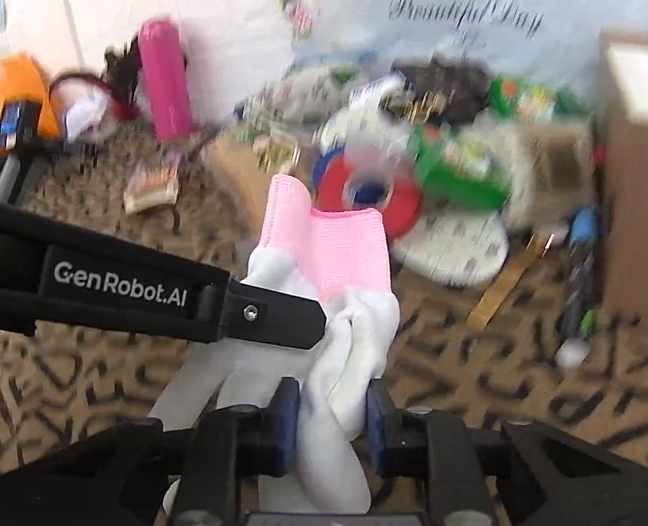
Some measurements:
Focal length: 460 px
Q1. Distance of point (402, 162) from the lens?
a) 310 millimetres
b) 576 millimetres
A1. a) 310 millimetres

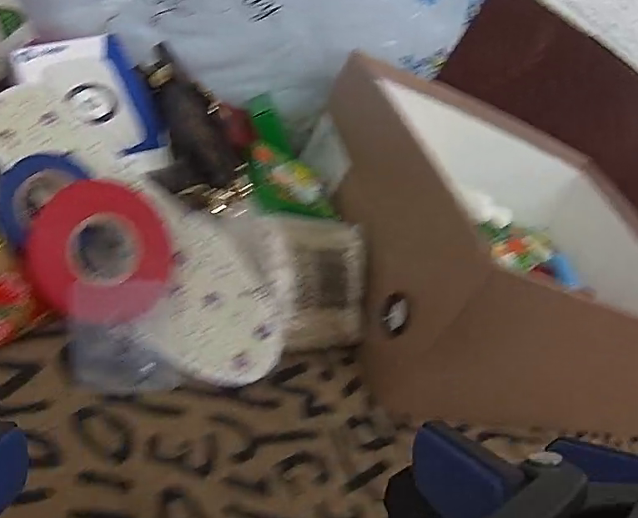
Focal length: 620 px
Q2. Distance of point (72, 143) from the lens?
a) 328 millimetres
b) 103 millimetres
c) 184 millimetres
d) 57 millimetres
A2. a) 328 millimetres

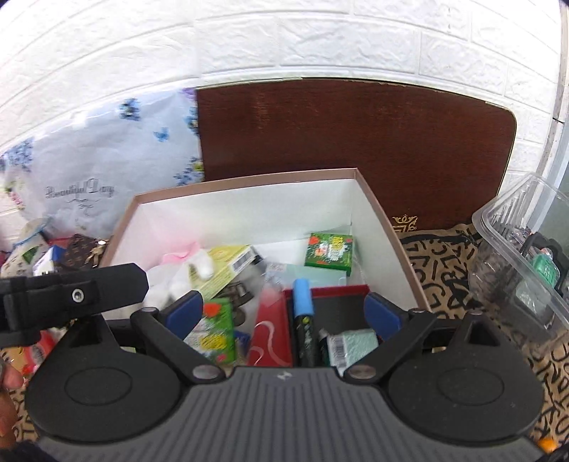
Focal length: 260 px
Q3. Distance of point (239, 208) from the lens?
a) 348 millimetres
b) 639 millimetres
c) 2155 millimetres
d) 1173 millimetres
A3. a) 348 millimetres

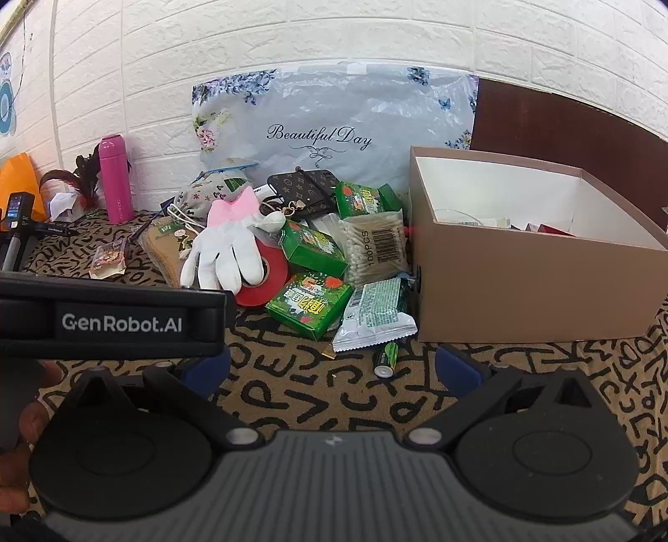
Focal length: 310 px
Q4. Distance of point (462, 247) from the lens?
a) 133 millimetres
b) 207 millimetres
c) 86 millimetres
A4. b) 207 millimetres

